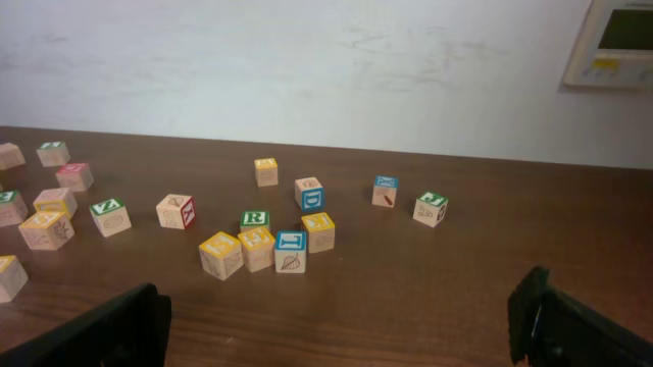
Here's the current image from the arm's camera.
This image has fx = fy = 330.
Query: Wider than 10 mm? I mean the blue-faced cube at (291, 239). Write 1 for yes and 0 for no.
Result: 1
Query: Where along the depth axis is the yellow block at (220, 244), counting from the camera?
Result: 332 mm
